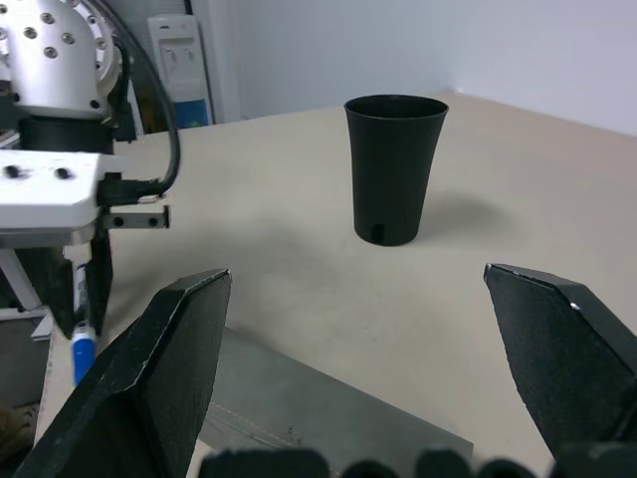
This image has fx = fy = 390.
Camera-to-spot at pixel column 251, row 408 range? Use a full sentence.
In this image, the depth of the spot at pixel column 251, row 408 is roughly 17.7 centimetres.
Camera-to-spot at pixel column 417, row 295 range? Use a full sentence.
In this image, the depth of the spot at pixel column 417, row 295 is roughly 28.0 centimetres.
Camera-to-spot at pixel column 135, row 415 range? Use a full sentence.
In this image, the depth of the spot at pixel column 135, row 415 is roughly 5.8 centimetres.
